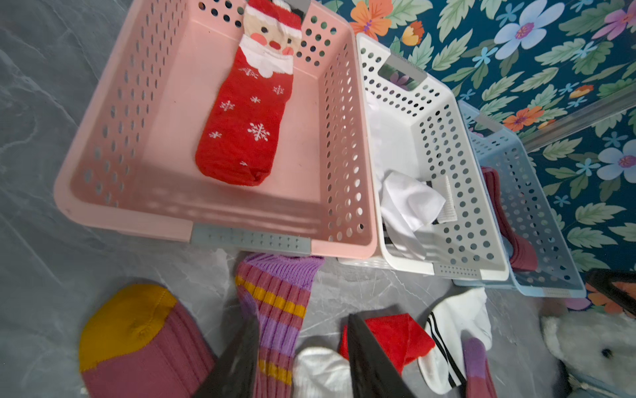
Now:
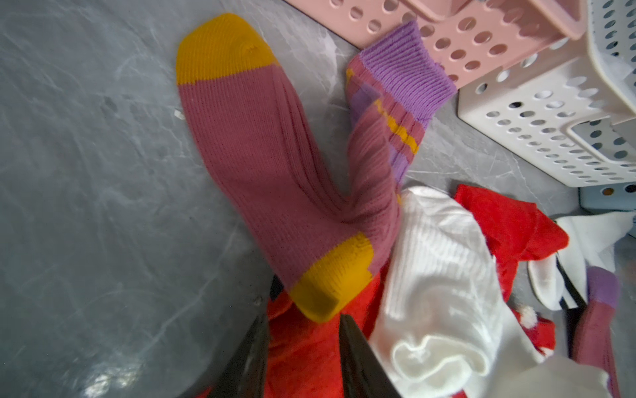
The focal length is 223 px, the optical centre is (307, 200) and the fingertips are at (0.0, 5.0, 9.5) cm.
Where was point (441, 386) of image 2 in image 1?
out of view
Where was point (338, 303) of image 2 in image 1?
out of view
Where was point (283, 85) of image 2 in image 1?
[175, 333]
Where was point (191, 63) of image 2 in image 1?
[92, 350]
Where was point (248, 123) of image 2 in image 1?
[145, 381]
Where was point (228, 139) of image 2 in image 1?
out of view
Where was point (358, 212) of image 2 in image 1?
out of view
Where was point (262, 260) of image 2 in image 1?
out of view
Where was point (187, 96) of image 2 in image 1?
[90, 378]
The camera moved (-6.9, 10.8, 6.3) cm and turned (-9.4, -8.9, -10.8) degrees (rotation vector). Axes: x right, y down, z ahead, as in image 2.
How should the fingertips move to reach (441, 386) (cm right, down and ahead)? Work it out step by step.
In image 1: out of view, so can't triangulate
Depth by eye ≈ 11.5 cm
Right of the camera ≈ 7.0 cm
Down from the camera ≈ 9.0 cm
Offset = (right, down, depth) - fingertips = (7.0, 9.0, 11.5) - (0.0, 5.0, 9.5) = (7.0, 4.0, 2.0) cm
Between the fingers? no
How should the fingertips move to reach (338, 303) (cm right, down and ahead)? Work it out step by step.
In image 1: out of view, so can't triangulate
Depth by eye ≈ 9.4 cm
Right of the camera ≈ 1.3 cm
Down from the camera ≈ 4.1 cm
Offset = (right, down, depth) - fingertips = (1.3, 4.1, 9.4) - (0.0, 5.0, 9.5) = (1.3, -0.9, -0.1) cm
Between the fingers? yes
